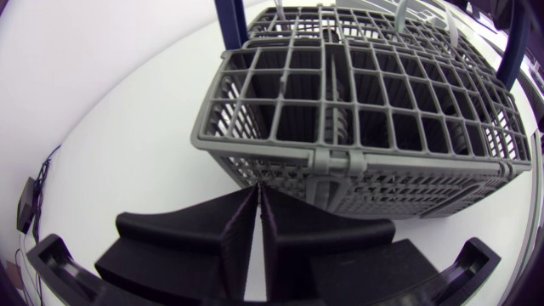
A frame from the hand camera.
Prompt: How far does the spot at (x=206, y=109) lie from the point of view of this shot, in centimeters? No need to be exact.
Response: Roughly 10 cm from the viewpoint.

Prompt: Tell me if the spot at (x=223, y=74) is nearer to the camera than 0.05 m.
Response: no

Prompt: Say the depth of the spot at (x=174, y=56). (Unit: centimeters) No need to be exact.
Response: Somewhere near 39 cm.

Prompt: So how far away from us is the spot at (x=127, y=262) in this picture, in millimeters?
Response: 30 mm from the camera.

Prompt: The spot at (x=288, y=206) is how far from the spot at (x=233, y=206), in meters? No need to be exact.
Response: Close to 0.02 m.

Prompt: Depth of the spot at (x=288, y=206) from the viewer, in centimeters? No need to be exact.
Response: Estimated at 7 cm.

